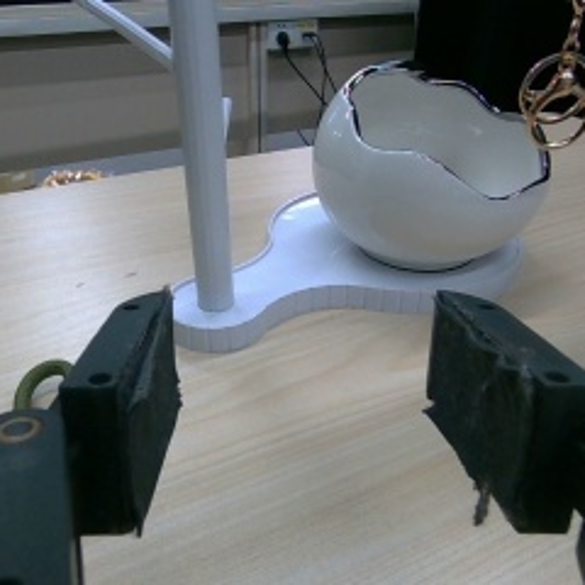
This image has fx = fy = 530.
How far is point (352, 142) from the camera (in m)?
0.28
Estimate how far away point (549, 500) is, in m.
0.07
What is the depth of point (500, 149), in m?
0.33
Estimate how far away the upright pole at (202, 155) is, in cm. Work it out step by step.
True span ≈ 1.9 cm
Edges: (184, 157), (226, 153)
Apparent span = √((226 - 184)² + (157 - 153)²) = 42 px
Depth = focal length × true span / apparent span = 530 × 1.9 / 42 = 24.0 cm
